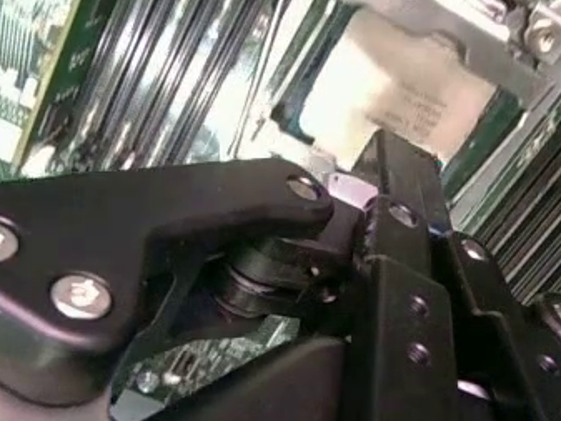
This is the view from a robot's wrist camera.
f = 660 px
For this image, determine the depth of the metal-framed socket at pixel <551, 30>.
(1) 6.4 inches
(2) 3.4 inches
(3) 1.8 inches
(1) 6.4 inches
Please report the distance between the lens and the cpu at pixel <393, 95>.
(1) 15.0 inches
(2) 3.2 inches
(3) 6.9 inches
(3) 6.9 inches
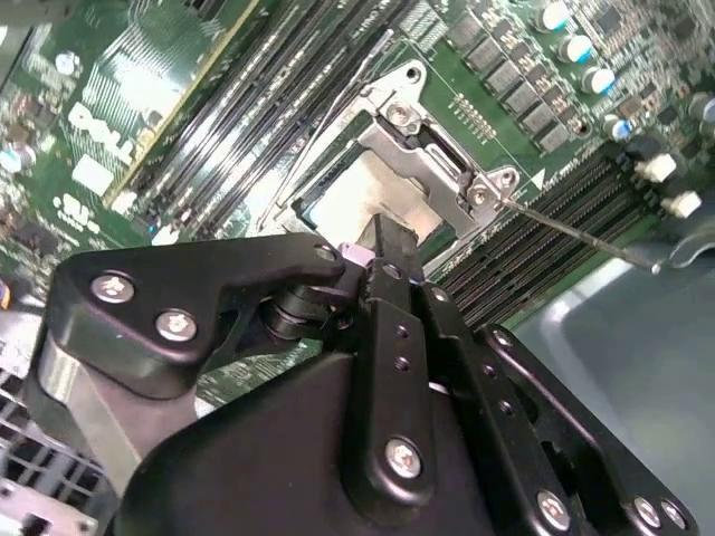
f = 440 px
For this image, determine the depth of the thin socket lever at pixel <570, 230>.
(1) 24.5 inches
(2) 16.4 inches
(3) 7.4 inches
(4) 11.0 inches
(3) 7.4 inches
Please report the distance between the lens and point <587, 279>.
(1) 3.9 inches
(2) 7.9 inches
(2) 7.9 inches
